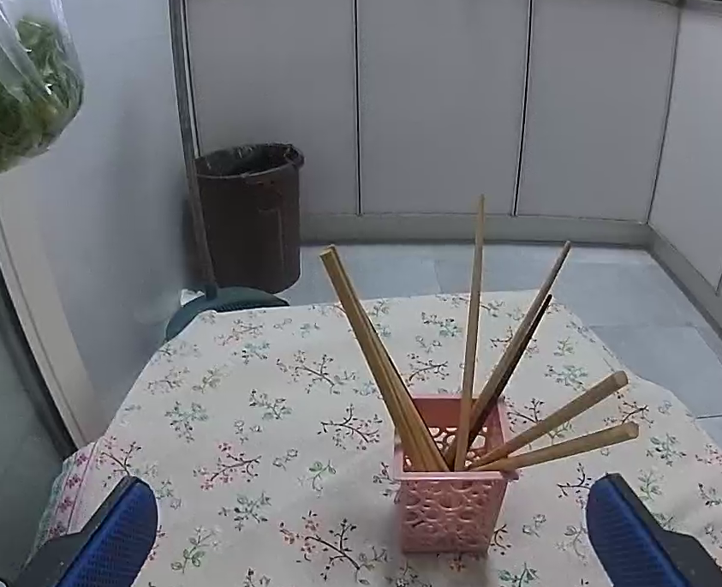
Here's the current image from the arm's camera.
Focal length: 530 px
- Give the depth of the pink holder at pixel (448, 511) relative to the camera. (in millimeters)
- ~329 millimetres
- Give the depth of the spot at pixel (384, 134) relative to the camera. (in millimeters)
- ~1246 millimetres
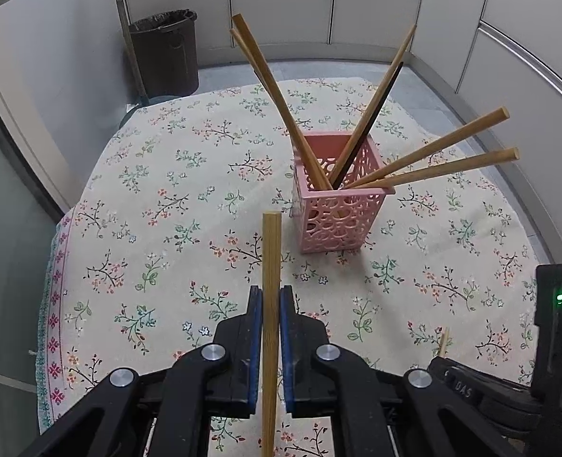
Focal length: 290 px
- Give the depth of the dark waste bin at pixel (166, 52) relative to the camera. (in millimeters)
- ~767 millimetres
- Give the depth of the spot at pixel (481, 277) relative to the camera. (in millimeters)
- ~286 millimetres
